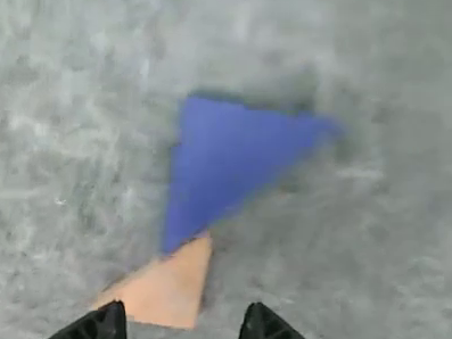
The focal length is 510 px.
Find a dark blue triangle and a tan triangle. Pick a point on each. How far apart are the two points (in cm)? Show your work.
Dark blue triangle: pixel (228, 156), depth ≈ 15.4 cm
Tan triangle: pixel (165, 291), depth ≈ 16.3 cm
Difference in the image plane ≈ 4.6 cm
Depth difference = 16.3 − 15.4 = 0.9 cm
Distance = √(difference in the image plane² + depth difference²) = √(4.6² + 0.9²) = 4.7 cm
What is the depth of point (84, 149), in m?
0.160
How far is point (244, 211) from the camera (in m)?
0.168
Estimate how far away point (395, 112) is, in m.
0.163
